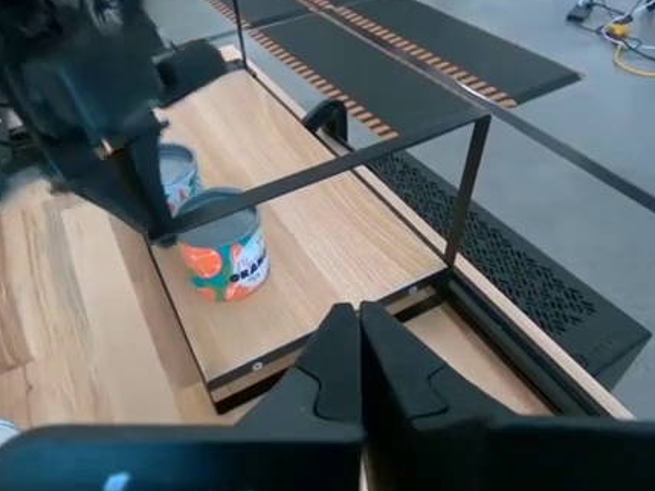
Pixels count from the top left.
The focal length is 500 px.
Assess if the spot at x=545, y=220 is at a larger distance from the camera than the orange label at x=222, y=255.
yes
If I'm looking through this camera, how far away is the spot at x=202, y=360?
33.3 centimetres
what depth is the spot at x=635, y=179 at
190.0 centimetres
